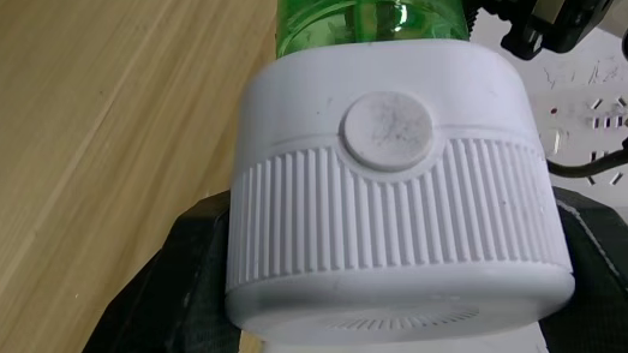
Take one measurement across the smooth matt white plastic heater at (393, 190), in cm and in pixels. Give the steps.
True size ≈ 4.8 cm
Endpoints: (232, 201), (549, 181)
Size in the image = sqrt((549 - 232)^2 + (201 - 181)^2) = 318 px
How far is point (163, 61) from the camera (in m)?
0.306
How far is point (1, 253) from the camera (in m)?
0.229
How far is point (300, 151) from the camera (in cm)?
6.7
